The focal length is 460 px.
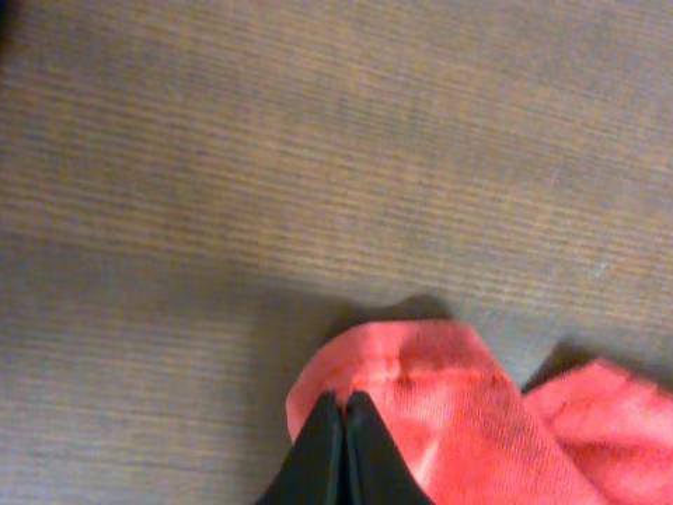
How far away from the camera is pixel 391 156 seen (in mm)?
125

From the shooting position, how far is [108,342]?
0.377 feet

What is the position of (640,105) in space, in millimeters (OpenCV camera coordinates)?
(93, -45, 136)

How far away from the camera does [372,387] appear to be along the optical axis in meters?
0.12

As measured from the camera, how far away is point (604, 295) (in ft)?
0.44

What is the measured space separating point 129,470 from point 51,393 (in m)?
0.03

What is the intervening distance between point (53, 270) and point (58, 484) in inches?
2.08

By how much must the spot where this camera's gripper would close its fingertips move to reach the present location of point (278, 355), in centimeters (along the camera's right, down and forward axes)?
(-1.7, -0.7, 2.6)

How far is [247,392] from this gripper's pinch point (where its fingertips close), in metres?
0.04

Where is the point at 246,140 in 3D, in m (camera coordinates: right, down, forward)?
(-0.024, -0.029, 0.120)

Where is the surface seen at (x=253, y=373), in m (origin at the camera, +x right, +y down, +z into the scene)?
(-0.022, 0.032, 0.120)

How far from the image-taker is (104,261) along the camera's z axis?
11.5 centimetres

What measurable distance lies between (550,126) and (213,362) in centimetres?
11.6

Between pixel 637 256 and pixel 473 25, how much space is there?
0.09 meters

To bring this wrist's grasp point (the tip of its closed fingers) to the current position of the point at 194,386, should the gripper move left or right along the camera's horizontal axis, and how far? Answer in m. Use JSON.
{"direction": "left", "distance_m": 0.038}

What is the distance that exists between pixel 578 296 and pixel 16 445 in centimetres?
15.5

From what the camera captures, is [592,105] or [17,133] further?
[592,105]

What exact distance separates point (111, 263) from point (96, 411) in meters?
0.04

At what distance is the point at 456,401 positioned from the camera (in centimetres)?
12.2

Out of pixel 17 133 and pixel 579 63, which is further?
pixel 579 63

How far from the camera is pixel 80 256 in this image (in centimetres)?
11.4

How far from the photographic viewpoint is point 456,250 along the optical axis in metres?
0.13

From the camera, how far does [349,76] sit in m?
0.12

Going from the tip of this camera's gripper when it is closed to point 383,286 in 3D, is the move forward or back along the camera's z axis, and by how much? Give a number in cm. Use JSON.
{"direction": "forward", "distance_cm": 3.0}
